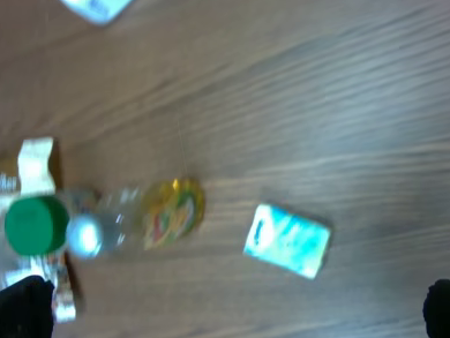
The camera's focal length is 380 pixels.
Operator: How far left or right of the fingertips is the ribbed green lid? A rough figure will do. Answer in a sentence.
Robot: The lateral offset of the ribbed green lid from the gripper fingertips is 22 cm left.
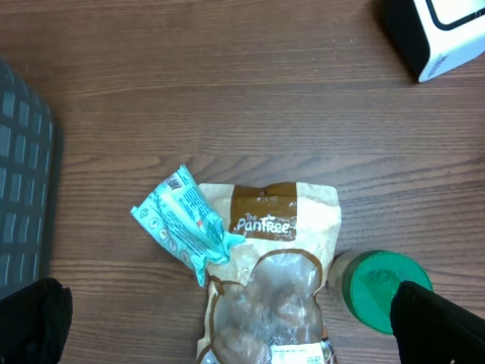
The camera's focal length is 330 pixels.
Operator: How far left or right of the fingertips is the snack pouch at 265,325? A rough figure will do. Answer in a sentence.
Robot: The lateral offset of the snack pouch at 265,325 from the gripper fingertips is 4 cm right.
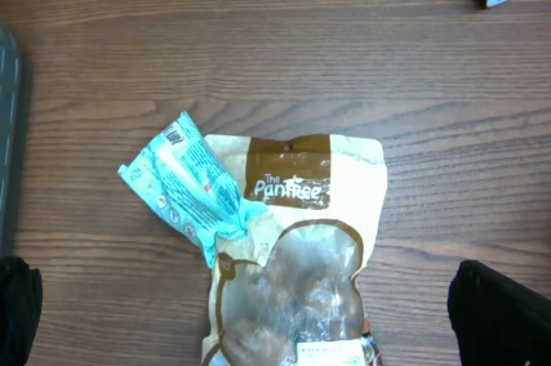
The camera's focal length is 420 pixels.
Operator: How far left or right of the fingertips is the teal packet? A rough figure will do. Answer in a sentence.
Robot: The lateral offset of the teal packet from the gripper fingertips is 5 cm left.
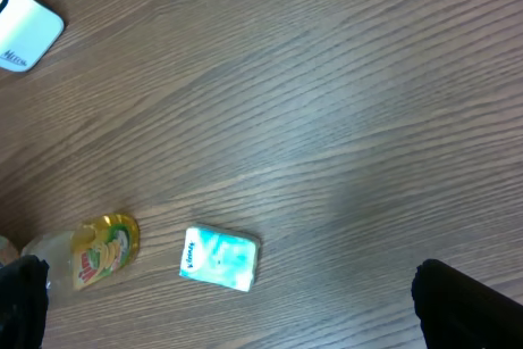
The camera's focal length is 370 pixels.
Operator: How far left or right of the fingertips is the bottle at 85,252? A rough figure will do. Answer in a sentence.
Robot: The lateral offset of the bottle at 85,252 from the gripper fingertips is 14 cm left.
